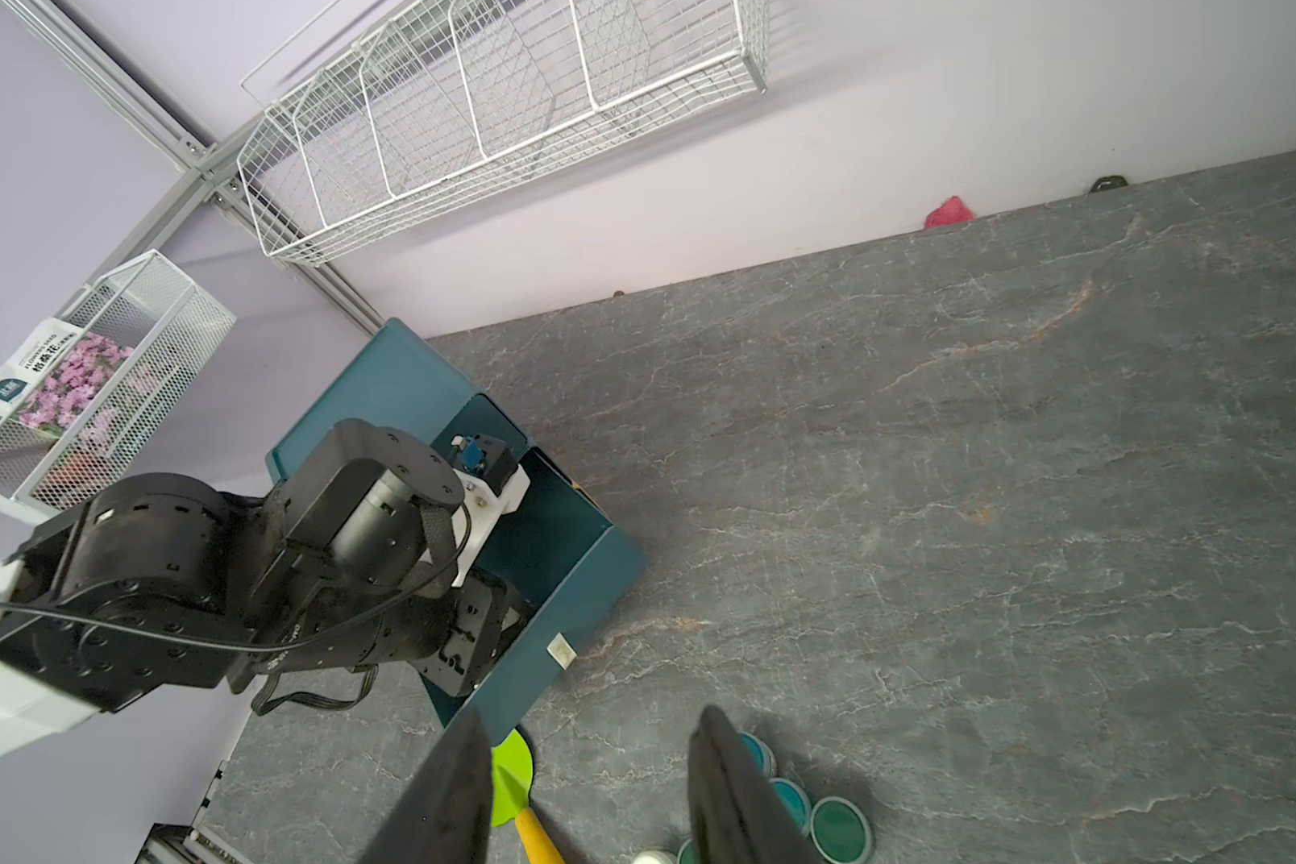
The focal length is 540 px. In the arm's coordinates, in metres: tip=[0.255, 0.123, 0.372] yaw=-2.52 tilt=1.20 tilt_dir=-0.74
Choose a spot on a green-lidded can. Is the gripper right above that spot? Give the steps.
Green-lidded can: pixel (840, 827)
Where the gripper would land: (852, 862)
Gap right in the picture ≈ -0.002 m
Gap up in the picture ≈ 0.016 m
Picture right, in the arm's axes = (cos(yaw), sin(yaw)) = (cos(-2.52), sin(-2.52)) = (-0.813, -0.582)
Picture up, in the arm's axes = (-sin(yaw), cos(yaw)) = (0.582, -0.813)
Move = gap right × picture right + gap up × picture up = -0.002 × (-0.813, -0.582) + 0.016 × (0.582, -0.813) = (0.011, -0.012) m
New position = tip + move = (0.255, 0.123) + (0.011, -0.012) = (0.266, 0.111) m
Length of the move = √(0.011² + (-0.012)²) = 0.016 m
Lined up (within 0.02 m)? 0.016 < 0.02, so yes
